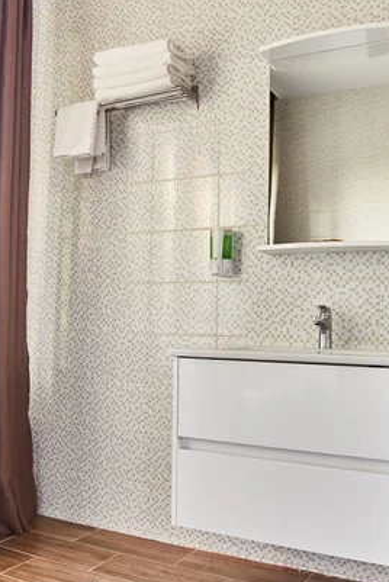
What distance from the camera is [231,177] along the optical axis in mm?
2510

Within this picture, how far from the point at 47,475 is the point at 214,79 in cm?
181

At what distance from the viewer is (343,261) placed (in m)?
2.27

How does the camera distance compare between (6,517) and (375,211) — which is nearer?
(375,211)

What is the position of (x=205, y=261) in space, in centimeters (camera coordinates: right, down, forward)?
(4, -11, 254)

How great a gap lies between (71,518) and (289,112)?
188cm

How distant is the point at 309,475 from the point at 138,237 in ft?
4.20

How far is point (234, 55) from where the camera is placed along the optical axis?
99.8 inches

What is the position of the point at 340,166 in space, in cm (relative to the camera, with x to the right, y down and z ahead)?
(51, -43, 229)

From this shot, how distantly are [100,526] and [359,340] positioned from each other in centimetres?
135

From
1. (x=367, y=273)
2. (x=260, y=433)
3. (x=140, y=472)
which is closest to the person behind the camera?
(x=260, y=433)

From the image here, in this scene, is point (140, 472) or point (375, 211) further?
point (140, 472)

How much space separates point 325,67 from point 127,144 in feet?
2.90

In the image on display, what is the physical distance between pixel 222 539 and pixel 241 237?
114 cm

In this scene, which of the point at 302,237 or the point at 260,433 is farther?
the point at 302,237

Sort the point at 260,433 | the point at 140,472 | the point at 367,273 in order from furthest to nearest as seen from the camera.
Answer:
the point at 140,472 → the point at 367,273 → the point at 260,433

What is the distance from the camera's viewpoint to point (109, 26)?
2845 millimetres

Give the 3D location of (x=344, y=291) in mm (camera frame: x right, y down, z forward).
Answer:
(520, 1, 2254)

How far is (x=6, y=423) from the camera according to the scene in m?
2.59

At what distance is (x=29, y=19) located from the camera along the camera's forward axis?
9.30ft

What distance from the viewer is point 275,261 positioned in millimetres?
2395

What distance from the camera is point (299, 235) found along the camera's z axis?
2.32 m

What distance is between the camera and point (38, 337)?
9.59ft
